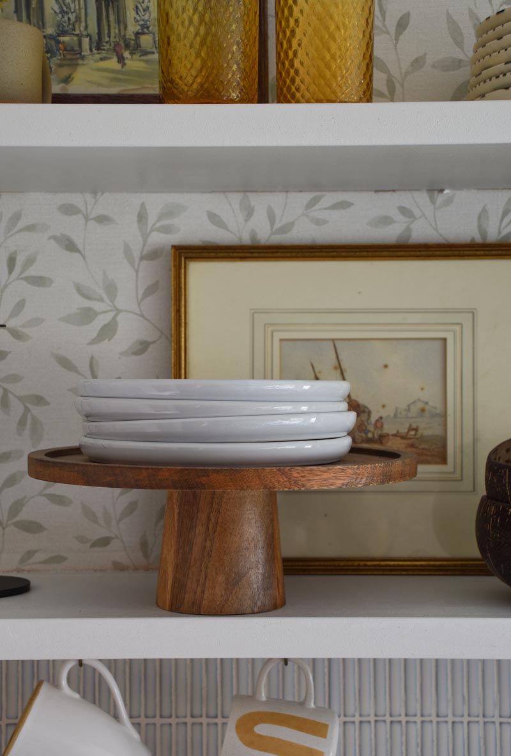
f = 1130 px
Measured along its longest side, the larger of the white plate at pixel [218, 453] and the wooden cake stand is the wooden cake stand.
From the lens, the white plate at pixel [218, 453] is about 844 millimetres away.
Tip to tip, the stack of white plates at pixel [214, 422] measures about 205 millimetres.
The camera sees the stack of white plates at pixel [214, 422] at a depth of 846 millimetres.
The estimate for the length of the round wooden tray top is 283 millimetres.
